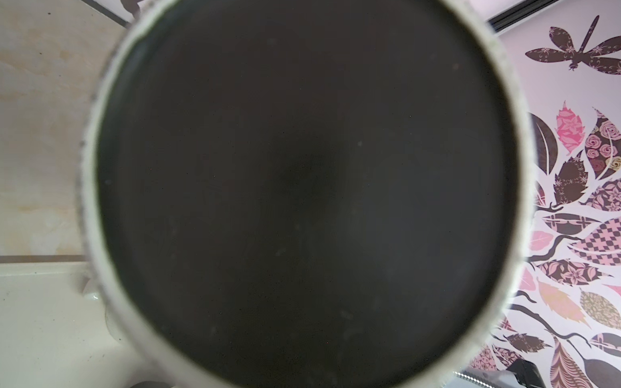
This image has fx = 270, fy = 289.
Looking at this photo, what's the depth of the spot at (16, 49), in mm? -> The distance between the lens and the spot at (16, 49) is 336 millimeters.
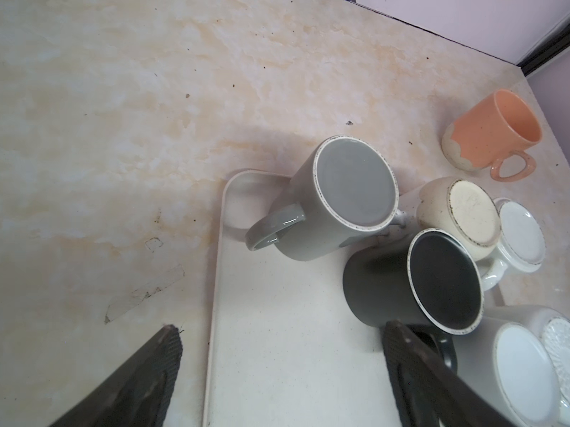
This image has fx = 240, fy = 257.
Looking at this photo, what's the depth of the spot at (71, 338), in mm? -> The distance between the lens and the spot at (71, 338) is 190 millimeters.
